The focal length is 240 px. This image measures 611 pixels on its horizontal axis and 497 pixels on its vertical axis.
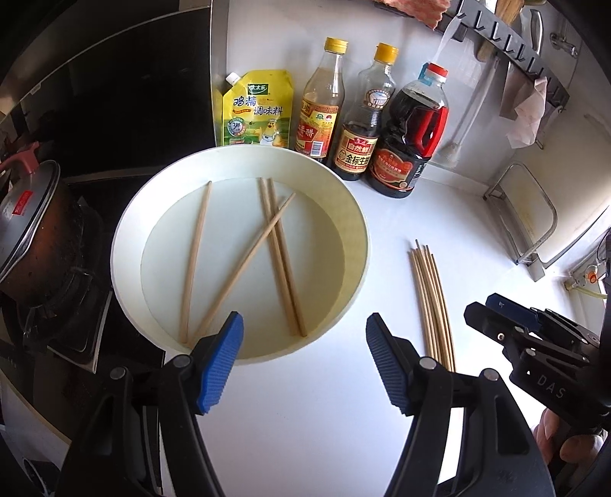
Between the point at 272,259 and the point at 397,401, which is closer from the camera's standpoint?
the point at 397,401

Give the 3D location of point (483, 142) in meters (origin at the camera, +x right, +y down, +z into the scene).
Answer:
(0.417, -0.266, 0.377)

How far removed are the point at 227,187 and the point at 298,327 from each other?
230mm

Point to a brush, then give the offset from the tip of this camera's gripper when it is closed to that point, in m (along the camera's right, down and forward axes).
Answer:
[478,102], offset (0.353, -0.348, 0.166)

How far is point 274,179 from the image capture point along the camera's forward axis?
346 millimetres

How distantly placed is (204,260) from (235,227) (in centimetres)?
6.1

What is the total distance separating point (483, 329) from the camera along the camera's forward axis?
0.394ft

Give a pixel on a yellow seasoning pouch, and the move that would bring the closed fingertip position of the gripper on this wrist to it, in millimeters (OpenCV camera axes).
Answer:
(257,109), offset (-83, -296, 222)

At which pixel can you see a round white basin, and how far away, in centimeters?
[356, 245], 26.4 centimeters

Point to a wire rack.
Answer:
[555,220]

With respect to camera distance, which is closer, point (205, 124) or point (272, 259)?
point (272, 259)

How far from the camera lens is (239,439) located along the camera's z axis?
0.181m

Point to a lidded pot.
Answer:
(27, 226)

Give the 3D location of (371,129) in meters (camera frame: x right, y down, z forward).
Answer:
(0.108, -0.207, 0.330)

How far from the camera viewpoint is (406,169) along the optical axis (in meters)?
0.354

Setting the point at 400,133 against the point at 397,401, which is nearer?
the point at 397,401

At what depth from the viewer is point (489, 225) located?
0.439 meters

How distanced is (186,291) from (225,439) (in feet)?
0.557

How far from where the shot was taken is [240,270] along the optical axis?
0.258 metres

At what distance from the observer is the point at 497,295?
15.2 cm

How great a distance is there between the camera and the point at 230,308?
0.238 meters

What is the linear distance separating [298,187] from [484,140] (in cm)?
46.0
